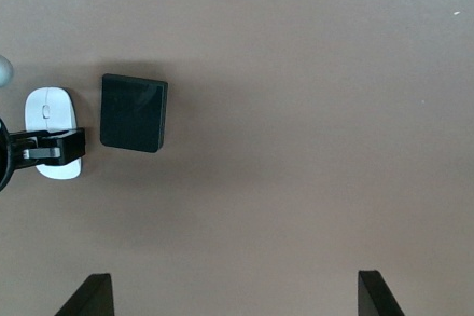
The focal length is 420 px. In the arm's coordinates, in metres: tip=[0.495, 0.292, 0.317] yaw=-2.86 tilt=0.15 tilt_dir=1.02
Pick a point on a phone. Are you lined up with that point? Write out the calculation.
Phone: pixel (134, 112)
Spot straight below the gripper: (282, 119)
Error right in the picture ≈ -0.166 m
Error up in the picture ≈ 0.009 m
Picture right, in the arm's axes = (cos(yaw), sin(yaw)) = (cos(-2.86), sin(-2.86)) = (-0.961, -0.278)
Picture up, in the arm's axes = (-sin(yaw), cos(yaw)) = (0.278, -0.961)
Move = error right · picture right + error up · picture up = -0.166 · (-0.961, -0.278) + 0.009 · (0.278, -0.961) = (0.162, 0.037) m
Target = tip + move = (0.495, 0.292) + (0.162, 0.037) = (0.657, 0.329) m
Length of the move = √(0.162² + 0.037²) = 0.166 m
Lined up (within 0.02 m)? 0.166 ≥ 0.02, so no
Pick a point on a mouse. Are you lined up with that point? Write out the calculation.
Mouse: pixel (54, 107)
Spot straight below the gripper: (282, 119)
Error right in the picture ≈ -0.262 m
Error up in the picture ≈ 0.014 m
Picture right, in the arm's axes = (cos(yaw), sin(yaw)) = (cos(-2.86), sin(-2.86)) = (-0.961, -0.278)
Picture up, in the arm's axes = (-sin(yaw), cos(yaw)) = (0.278, -0.961)
Move = error right · picture right + error up · picture up = -0.262 · (-0.961, -0.278) + 0.014 · (0.278, -0.961) = (0.256, 0.059) m
Target = tip + move = (0.495, 0.292) + (0.256, 0.059) = (0.751, 0.351) m
Length of the move = √(0.256² + 0.059²) = 0.263 m
Lined up (within 0.02 m)? 0.263 ≥ 0.02, so no
